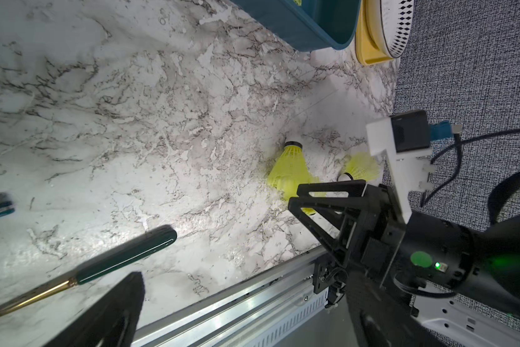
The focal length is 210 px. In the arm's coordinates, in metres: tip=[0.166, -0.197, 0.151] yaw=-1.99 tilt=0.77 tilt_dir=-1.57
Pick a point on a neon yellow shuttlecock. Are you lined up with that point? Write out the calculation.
Neon yellow shuttlecock: at (294, 166)
Where the gripper would land if lowered straight down: (144, 199)
Gap right in the picture: about 0.178 m
Gap up in the picture: about 0.013 m
Picture right, in the arm's axes = (cos(yaw), sin(yaw)) = (cos(-1.99), sin(-1.99)) = (-0.407, -0.913)
Picture up, in the arm's axes = (-sin(yaw), cos(yaw)) = (0.913, -0.407)
Move = gap right * picture right + gap up * picture up = 0.178 * (-0.407, -0.913) + 0.013 * (0.913, -0.407) = (-0.061, -0.168) m
Goal = tip + move = (0.166, -0.197) + (-0.061, -0.168) = (0.105, -0.365) m
Distance to move = sqrt((-0.061)^2 + (-0.168)^2) = 0.179 m
Lined up (within 0.02 m)? 0.179 >= 0.02, so no
